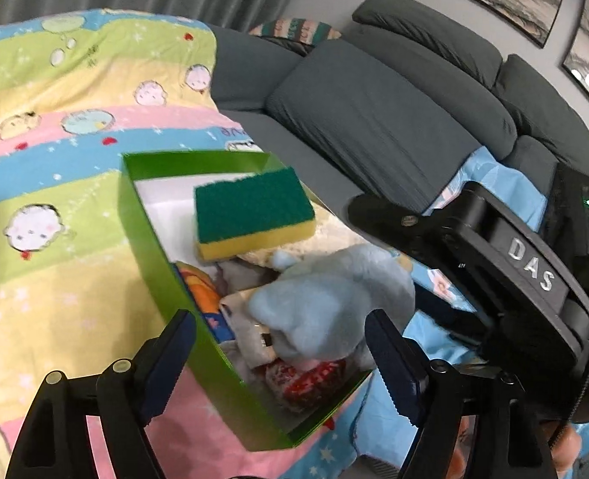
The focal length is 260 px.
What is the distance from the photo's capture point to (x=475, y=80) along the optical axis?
1.950 ft

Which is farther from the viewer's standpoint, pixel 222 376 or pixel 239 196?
pixel 239 196

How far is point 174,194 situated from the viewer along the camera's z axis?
286 millimetres

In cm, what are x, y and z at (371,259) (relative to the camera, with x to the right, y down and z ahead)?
(4.5, 1.2, 15.0)

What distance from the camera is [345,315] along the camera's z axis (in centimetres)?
13.5

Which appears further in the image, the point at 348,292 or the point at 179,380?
the point at 179,380

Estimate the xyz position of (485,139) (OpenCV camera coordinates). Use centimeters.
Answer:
(58.4, -30.3, 60.6)

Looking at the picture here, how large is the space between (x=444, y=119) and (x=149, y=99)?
74.1 centimetres

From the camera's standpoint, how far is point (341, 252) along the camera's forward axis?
0.522 ft

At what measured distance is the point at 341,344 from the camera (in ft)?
0.427

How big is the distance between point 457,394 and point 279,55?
957mm

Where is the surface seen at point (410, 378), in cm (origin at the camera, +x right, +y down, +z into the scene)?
(3.6, 4.2, 6.7)

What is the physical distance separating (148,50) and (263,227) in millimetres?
526

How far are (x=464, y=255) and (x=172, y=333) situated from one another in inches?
4.08

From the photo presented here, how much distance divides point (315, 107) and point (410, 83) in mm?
309

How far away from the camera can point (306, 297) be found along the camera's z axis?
14.4cm

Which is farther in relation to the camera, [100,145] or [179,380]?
[100,145]

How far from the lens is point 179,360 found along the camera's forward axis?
8.6cm

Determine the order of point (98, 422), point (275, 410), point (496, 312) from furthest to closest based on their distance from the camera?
point (275, 410)
point (98, 422)
point (496, 312)

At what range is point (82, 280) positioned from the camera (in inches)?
7.02

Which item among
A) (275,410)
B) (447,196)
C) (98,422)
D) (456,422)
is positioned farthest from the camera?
(447,196)

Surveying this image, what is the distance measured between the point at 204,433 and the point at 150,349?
0.124 m

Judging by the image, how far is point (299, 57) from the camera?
80.2 centimetres
